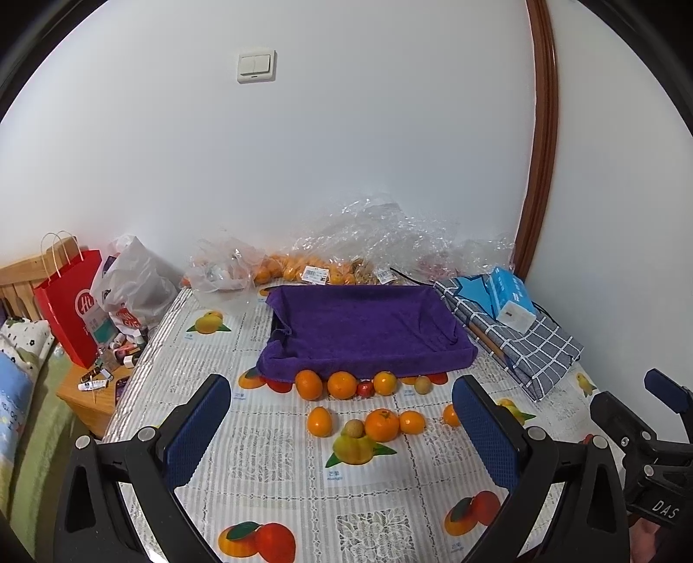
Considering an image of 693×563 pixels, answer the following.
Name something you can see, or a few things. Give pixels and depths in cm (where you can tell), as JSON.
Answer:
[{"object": "red paper bag", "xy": [71, 303]}, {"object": "pale brown fruit", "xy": [354, 428], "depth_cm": 30.5}, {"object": "purple towel", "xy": [364, 329], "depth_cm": 48.5}, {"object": "small red fruit", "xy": [366, 388], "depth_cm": 35.6}, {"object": "greenish-brown fruit", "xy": [423, 384], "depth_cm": 36.3}, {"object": "worktop", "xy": [277, 467], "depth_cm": 26.1}]

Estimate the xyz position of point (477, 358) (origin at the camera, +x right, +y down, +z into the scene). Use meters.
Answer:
(0.249, 0.107, 0.437)

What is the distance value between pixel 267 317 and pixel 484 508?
0.478 metres

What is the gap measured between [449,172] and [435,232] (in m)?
0.171

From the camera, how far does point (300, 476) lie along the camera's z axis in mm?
255

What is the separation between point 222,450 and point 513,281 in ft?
2.132

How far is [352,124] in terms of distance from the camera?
1.725 ft

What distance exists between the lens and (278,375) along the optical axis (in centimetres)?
36.9

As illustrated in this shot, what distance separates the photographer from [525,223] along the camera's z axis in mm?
667

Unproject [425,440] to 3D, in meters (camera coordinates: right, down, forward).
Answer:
(0.109, 0.183, 0.302)

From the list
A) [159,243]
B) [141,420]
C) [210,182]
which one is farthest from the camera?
[159,243]

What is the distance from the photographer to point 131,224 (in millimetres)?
571

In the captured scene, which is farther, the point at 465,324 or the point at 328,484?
the point at 465,324

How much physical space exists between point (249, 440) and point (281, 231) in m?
0.508

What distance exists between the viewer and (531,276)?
70.4cm

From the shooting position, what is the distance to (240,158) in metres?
0.538

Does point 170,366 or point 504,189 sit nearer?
point 170,366

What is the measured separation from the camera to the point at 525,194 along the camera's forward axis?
64.3 centimetres
